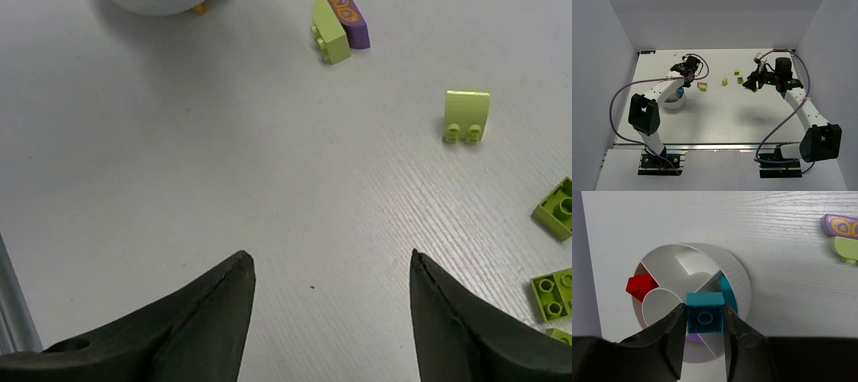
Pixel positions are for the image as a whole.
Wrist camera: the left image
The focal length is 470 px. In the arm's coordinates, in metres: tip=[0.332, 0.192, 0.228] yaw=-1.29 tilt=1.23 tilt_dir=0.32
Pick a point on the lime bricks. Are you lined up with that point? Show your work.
Lime bricks: at (467, 114)
Where the gripper would land, going straight down: (375, 328)
Error right in the picture ≈ 0.075 m
Error up in the picture ≈ 0.151 m
Picture right, in the arm's axes = (cos(yaw), sin(yaw)) = (cos(-1.29), sin(-1.29)) = (0.277, -0.961)
Picture up, in the arm's axes = (-sin(yaw), cos(yaw)) = (0.961, 0.277)
Move = error right · picture right + error up · picture up = 0.075 · (0.277, -0.961) + 0.151 · (0.961, 0.277) = (0.166, -0.030) m
Target = tip + move = (0.332, 0.192) + (0.166, -0.030) = (0.498, 0.162) m
Distance to move = √(0.166² + (-0.030)²) = 0.169 m
Lined up (within 0.02 m)? 0.169 ≥ 0.02, so no
